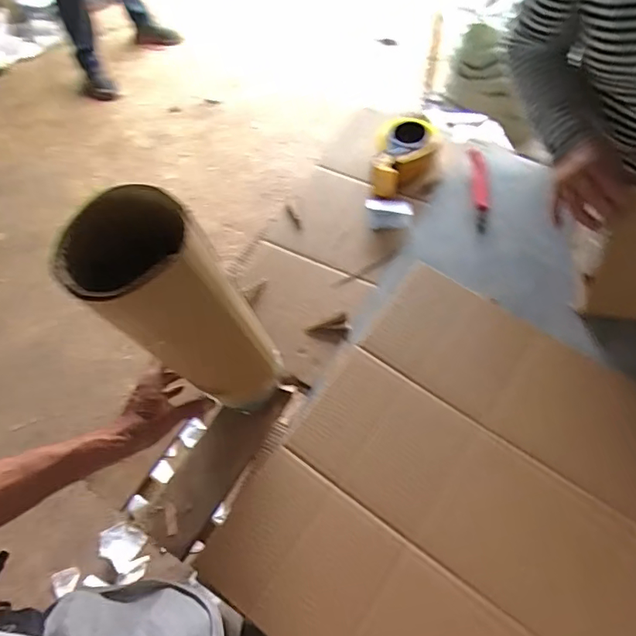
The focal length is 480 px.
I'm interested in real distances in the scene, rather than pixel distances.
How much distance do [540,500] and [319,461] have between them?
0.301 m

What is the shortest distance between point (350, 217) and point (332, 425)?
386 mm

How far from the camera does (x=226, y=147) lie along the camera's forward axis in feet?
6.816

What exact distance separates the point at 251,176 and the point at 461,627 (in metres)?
1.807

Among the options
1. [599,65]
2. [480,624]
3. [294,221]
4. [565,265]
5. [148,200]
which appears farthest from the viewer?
[294,221]

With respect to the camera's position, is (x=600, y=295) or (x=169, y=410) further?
(x=600, y=295)

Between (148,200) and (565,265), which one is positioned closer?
(148,200)

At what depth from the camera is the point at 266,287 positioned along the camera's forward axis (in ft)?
2.781

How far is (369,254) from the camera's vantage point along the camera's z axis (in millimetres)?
874

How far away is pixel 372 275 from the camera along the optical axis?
0.831 metres

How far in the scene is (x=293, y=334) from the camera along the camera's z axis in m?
0.804

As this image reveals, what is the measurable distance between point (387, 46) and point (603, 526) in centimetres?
223.9

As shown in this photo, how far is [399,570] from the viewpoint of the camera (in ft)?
2.033

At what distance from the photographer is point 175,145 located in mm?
2223

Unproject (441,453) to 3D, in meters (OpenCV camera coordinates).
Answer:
(0.175, 0.192, 0.679)

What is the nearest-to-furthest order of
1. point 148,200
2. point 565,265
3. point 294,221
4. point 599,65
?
point 148,200 → point 599,65 → point 565,265 → point 294,221

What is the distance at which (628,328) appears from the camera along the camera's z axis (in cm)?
75.0

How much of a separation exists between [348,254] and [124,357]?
108.0cm

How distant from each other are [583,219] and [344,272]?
1.275 feet

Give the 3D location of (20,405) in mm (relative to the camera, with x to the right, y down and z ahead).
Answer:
(-1015, 297, 1637)

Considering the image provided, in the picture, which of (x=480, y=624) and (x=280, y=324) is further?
(x=280, y=324)

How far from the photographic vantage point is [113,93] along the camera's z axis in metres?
2.520

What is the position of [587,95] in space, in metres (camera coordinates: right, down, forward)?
(0.410, -0.338, 0.730)
